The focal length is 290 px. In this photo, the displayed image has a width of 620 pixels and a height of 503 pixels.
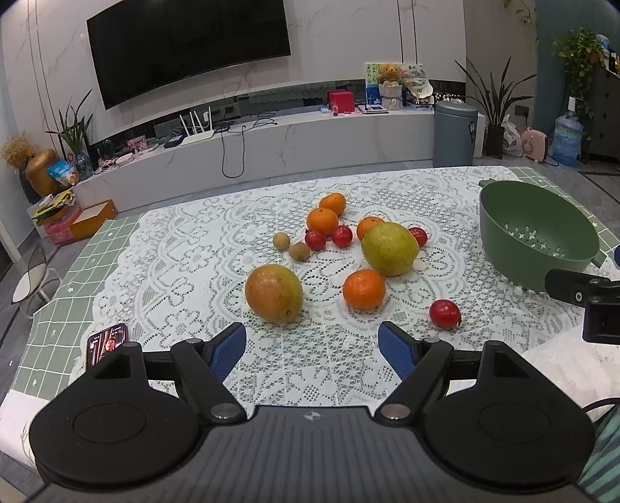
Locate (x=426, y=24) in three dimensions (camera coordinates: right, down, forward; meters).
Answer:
(0.749, -1.506, 1.302)

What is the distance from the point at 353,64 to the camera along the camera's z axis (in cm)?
148.9

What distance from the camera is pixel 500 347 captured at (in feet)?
0.270

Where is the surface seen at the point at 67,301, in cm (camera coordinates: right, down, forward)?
(-44.8, 8.1, 38.8)

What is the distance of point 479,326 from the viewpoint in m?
0.284

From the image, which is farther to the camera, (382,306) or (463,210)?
(463,210)

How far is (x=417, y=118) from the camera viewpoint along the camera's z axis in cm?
148.3

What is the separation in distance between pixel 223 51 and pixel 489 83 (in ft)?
6.043

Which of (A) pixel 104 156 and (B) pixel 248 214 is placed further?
(A) pixel 104 156

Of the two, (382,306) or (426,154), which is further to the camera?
(426,154)

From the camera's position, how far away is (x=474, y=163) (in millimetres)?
1589

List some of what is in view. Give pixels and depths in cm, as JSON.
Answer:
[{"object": "mango", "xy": [273, 293], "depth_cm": 29.9}, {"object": "cherry tomato", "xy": [445, 313], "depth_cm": 28.1}]

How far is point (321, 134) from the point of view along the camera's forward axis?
1526 millimetres

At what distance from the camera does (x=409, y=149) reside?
1.611 m

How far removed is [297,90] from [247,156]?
0.560 m

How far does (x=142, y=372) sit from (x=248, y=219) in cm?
46.4

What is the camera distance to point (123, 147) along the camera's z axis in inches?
66.48

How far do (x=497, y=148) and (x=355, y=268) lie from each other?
195.5 cm
